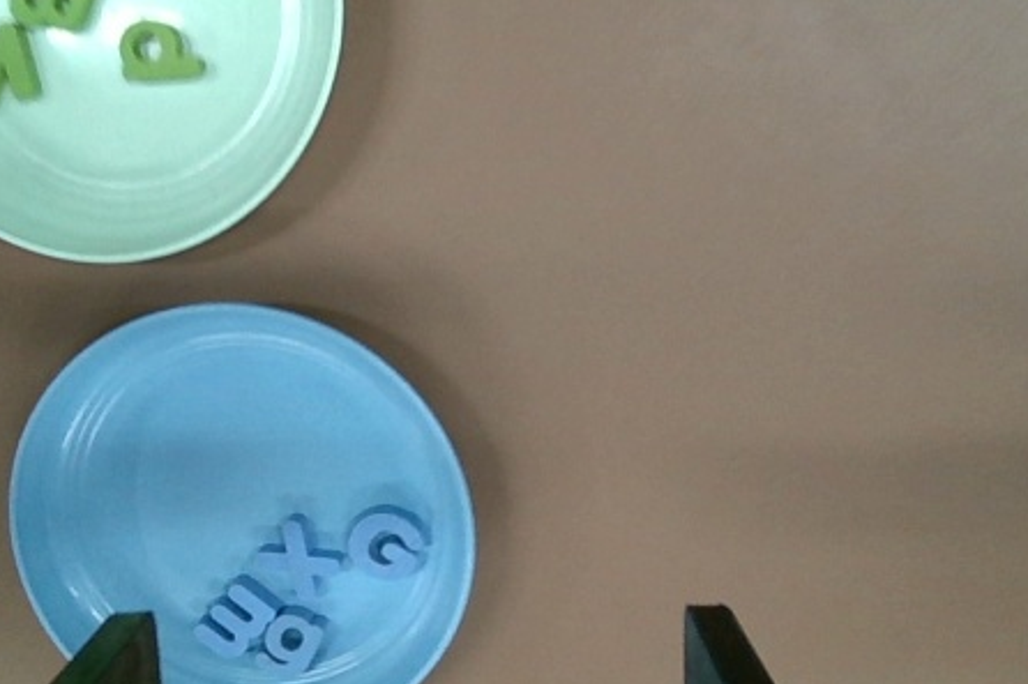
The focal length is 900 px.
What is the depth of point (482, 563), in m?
0.394
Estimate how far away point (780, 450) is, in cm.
37.6
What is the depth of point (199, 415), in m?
0.388
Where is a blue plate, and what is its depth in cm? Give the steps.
Pixel: (231, 475)
Edge pixels: (54, 384), (436, 658)
Size in the image = √((436 - 54)² + (658 - 384)²) = 470 px
Actual size ≈ 19.8 cm
Depth = focal length × actual size / size in the image = 900 × 19.8 / 470 = 37.9 cm
